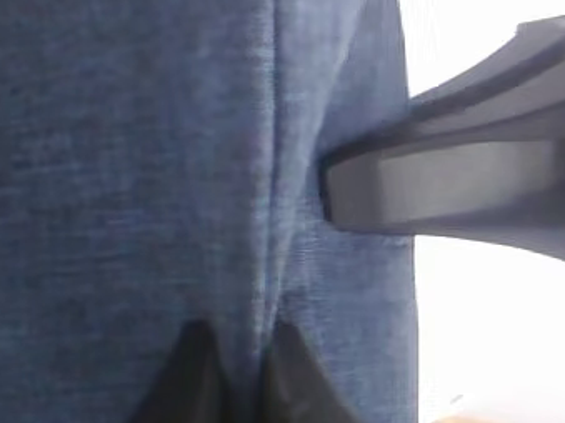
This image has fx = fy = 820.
Operator: From this vantage point, how far off is the spot at pixel x=260, y=387, in m?
Robot: 0.099 m
Operator: Between the spot at pixel x=425, y=0 and the spot at pixel x=535, y=0, how much farther out is the latter, in m?
Robot: 0.109 m
Operator: What's the z-distance of the spot at pixel x=267, y=317 from the camera, in m?
Robot: 0.109 m
Operator: I'm trying to figure out if the spot at pixel x=514, y=10 or the spot at pixel x=210, y=325 is closer to the camera. Which?
Robot: the spot at pixel x=210, y=325
